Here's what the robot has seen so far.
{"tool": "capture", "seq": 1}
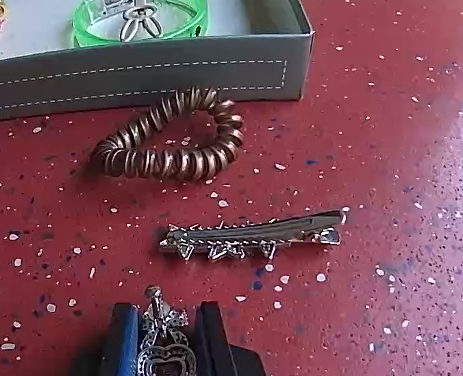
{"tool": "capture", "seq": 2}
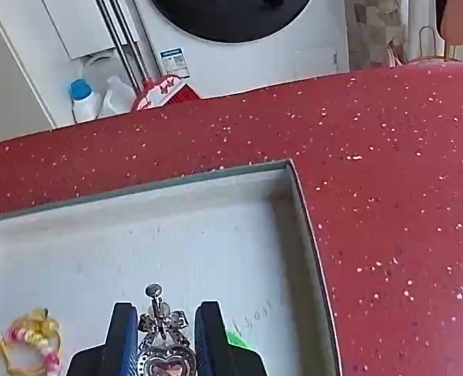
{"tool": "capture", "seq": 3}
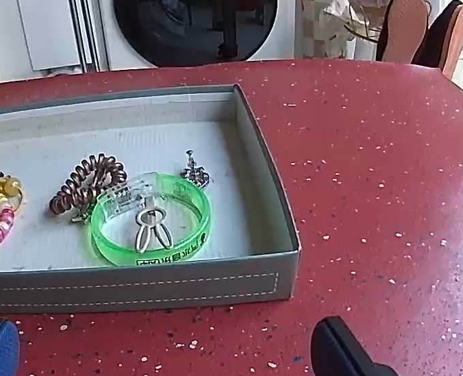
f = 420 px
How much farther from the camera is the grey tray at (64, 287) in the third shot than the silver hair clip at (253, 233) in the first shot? 52 mm
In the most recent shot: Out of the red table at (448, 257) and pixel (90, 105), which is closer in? the red table at (448, 257)
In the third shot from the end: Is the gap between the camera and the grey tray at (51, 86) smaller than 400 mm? yep
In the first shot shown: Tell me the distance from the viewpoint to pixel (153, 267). 143 mm
